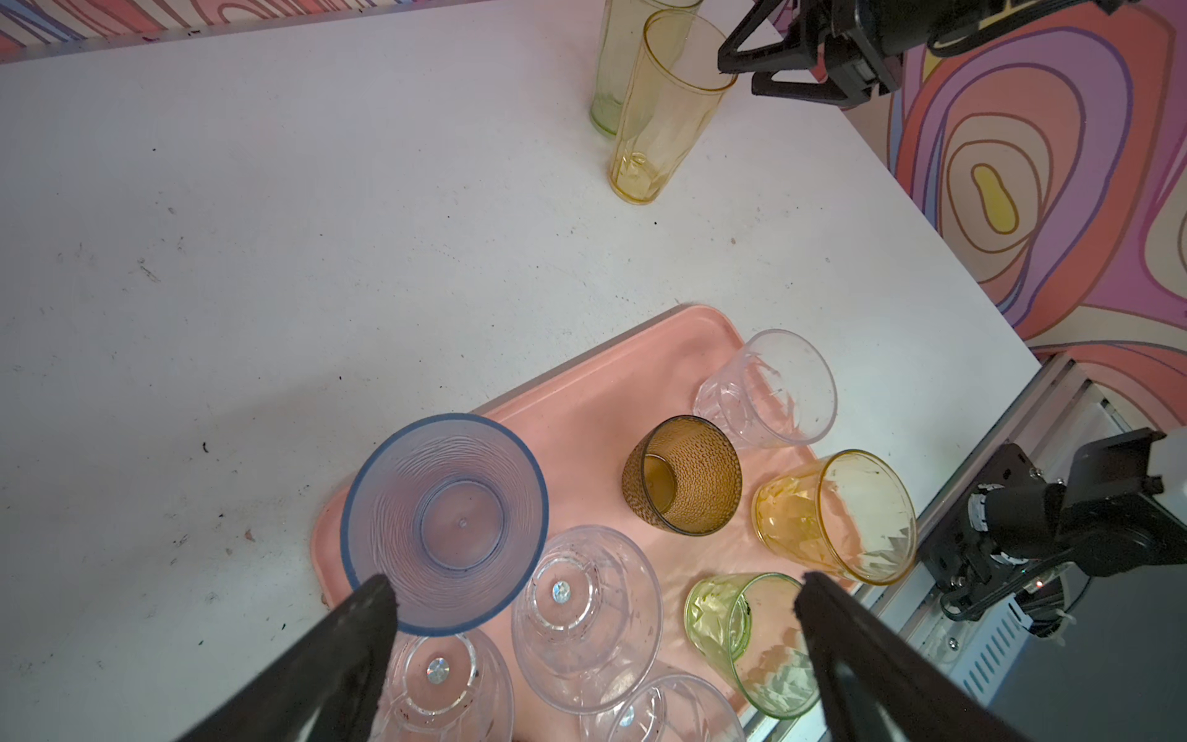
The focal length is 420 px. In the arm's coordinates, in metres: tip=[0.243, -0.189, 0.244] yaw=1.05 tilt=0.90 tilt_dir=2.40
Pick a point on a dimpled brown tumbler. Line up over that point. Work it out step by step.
Dimpled brown tumbler: pixel (682, 472)
Where the gripper would land: (536, 582)
Gap right in the picture ~ 0.134 m
Gap up in the picture ~ 0.068 m
Picture right, in the arm's axes = (cos(yaw), sin(yaw)) = (cos(1.05), sin(1.05)) = (0.498, 0.867)
Picture up, in the arm's axes = (-sin(yaw), cos(yaw)) = (-0.867, 0.498)
Move = gap right * picture right + gap up * picture up = 0.134 * (0.498, 0.867) + 0.068 * (-0.867, 0.498) = (0.008, 0.150) m
New position = tip + move = (0.243, -0.189) + (0.008, 0.150) = (0.251, -0.039) m
Distance to move = sqrt(0.008**2 + 0.150**2) = 0.150 m
Lined up before the move (within 0.02 m)? 0.150 >= 0.02, so no
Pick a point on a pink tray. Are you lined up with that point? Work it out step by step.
Pink tray: pixel (578, 415)
Where the gripper would land: (536, 582)
Gap right in the picture ~ 0.049 m
Gap up in the picture ~ 0.111 m
Picture right, in the arm's axes = (cos(yaw), sin(yaw)) = (cos(1.05), sin(1.05)) = (0.498, 0.867)
Picture up, in the arm's axes = (-sin(yaw), cos(yaw)) = (-0.867, 0.498)
Move = gap right * picture right + gap up * picture up = 0.049 * (0.498, 0.867) + 0.111 * (-0.867, 0.498) = (-0.072, 0.098) m
New position = tip + move = (0.243, -0.189) + (-0.072, 0.098) = (0.171, -0.091) m
Distance to move = sqrt((-0.072)**2 + 0.098**2) = 0.122 m
Lined up (within 0.02 m)? 0.122 >= 0.02, so no
